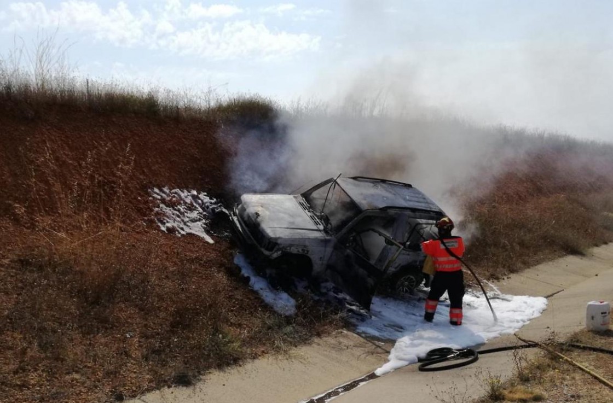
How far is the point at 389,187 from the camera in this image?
30.5 feet

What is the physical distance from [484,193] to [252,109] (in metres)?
7.68

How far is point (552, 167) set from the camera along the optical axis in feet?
77.7

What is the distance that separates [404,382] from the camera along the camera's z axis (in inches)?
226

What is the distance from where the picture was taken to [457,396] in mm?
5047

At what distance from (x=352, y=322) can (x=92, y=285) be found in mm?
3435

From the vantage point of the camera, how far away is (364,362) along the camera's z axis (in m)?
6.48

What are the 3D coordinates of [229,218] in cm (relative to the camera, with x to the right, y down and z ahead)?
(-135, 31, 951)

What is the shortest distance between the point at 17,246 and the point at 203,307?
2.41 m

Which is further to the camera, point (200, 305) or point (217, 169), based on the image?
point (217, 169)

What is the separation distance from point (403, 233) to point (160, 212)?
13.5ft

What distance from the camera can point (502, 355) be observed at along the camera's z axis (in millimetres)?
6473

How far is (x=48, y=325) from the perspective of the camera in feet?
17.7

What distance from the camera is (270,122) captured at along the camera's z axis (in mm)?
14008

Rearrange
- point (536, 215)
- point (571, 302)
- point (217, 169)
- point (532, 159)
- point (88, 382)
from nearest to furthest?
point (88, 382) → point (571, 302) → point (217, 169) → point (536, 215) → point (532, 159)

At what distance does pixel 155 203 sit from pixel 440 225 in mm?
4861

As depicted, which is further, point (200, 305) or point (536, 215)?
point (536, 215)

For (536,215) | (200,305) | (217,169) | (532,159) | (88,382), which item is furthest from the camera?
(532,159)

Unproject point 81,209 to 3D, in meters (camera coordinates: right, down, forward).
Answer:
(-3.36, 0.12, 8.14)

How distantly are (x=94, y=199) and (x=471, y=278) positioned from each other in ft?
22.8

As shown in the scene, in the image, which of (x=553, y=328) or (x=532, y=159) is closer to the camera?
(x=553, y=328)

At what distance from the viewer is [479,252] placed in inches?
465

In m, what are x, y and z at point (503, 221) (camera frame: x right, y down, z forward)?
(4.98, 0.50, 13.77)
